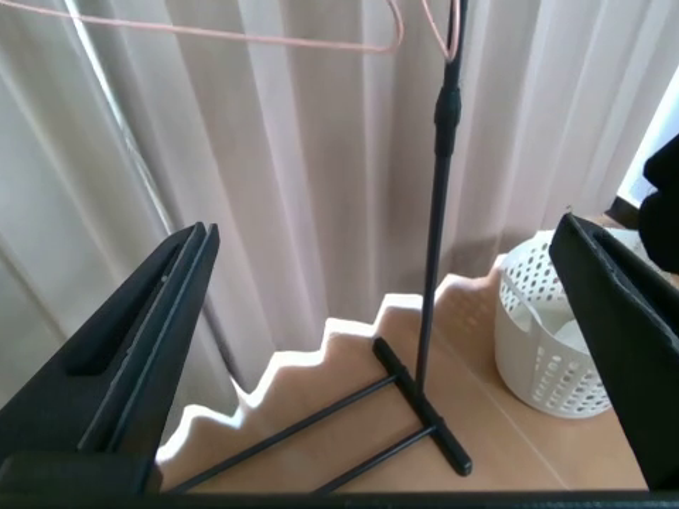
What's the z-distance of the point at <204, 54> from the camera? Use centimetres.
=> 69.8 cm.
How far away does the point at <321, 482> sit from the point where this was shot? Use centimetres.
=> 108.4 cm.
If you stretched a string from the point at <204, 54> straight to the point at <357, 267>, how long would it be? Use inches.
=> 25.0 in.
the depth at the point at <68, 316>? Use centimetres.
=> 82.8 cm.
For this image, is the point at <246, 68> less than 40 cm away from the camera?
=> No.
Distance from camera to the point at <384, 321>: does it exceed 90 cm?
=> Yes.
